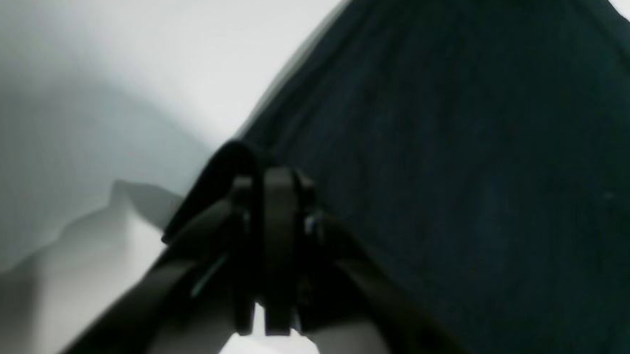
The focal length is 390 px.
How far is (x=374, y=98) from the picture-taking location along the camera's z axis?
218mm

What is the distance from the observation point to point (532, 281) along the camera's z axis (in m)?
0.240

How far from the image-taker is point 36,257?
0.453ft

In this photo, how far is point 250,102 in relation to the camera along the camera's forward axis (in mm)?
189

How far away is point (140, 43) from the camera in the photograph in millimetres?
170

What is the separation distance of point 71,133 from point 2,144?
0.025 meters

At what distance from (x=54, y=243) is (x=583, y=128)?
323mm

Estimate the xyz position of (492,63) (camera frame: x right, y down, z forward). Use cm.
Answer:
(11.0, -7.1, 26.4)

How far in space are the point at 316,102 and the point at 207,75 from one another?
0.056 metres

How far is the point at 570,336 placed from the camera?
0.245 meters

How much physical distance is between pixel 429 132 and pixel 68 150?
0.183 meters

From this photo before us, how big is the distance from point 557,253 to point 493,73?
11.7 cm

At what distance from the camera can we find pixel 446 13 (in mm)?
254

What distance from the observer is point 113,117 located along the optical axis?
6.29 inches

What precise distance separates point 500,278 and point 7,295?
24.0 centimetres

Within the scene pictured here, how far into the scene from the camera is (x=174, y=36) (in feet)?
0.583

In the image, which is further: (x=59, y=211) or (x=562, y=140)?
(x=562, y=140)

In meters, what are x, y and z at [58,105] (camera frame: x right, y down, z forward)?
(-0.106, -0.030, 0.151)

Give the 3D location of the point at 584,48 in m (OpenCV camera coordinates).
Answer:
(0.191, -0.092, 0.307)

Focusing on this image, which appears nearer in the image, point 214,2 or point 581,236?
point 214,2

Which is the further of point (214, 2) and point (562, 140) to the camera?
point (562, 140)
